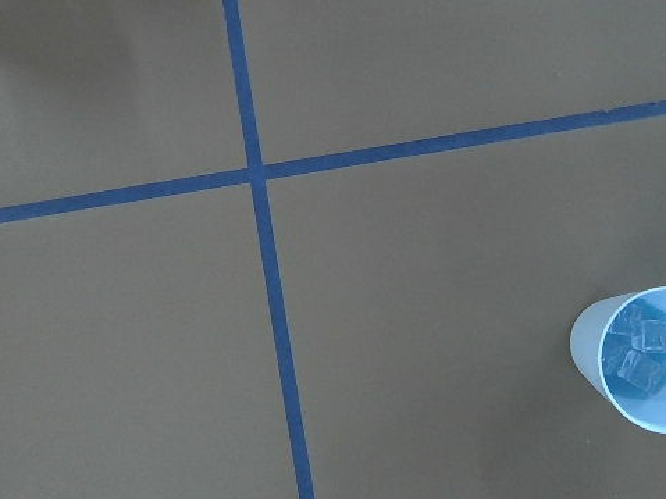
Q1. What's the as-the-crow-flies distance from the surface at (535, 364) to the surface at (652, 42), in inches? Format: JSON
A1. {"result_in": 8.9}

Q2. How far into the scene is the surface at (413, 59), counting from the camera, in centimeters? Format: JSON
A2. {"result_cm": 42.5}

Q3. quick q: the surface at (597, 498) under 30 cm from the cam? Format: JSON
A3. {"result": false}

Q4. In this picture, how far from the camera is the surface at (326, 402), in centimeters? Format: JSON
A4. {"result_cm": 42.2}

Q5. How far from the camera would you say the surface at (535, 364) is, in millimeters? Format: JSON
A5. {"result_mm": 416}

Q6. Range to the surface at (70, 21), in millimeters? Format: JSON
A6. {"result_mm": 437}

